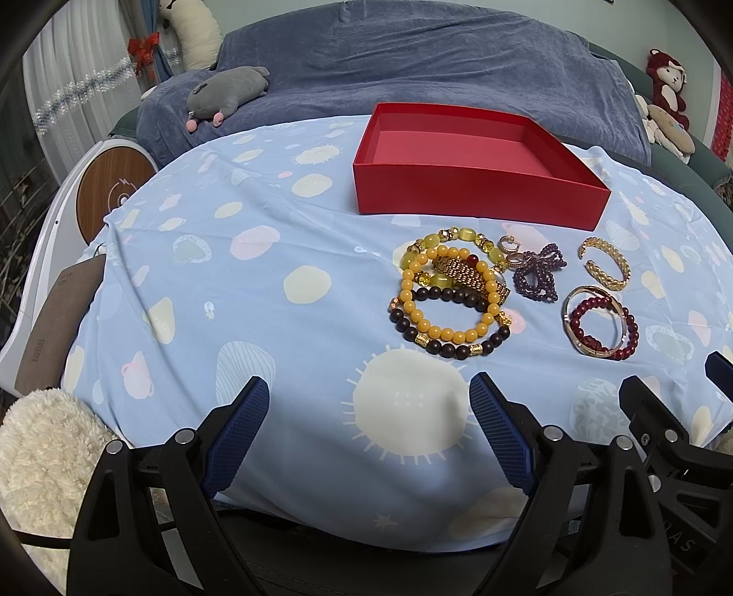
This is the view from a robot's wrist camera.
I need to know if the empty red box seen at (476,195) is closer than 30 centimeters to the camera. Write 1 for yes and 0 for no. 1
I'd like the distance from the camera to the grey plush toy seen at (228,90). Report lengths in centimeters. Maybe 80.4 centimeters.
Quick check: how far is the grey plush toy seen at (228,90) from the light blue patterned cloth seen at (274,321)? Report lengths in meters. Close to 1.174 meters.
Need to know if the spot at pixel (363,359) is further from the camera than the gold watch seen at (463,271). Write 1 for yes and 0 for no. 0
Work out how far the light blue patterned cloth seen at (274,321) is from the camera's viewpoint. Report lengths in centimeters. Somewhere near 17.3 centimeters.
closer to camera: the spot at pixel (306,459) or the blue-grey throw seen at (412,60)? The spot at pixel (306,459).
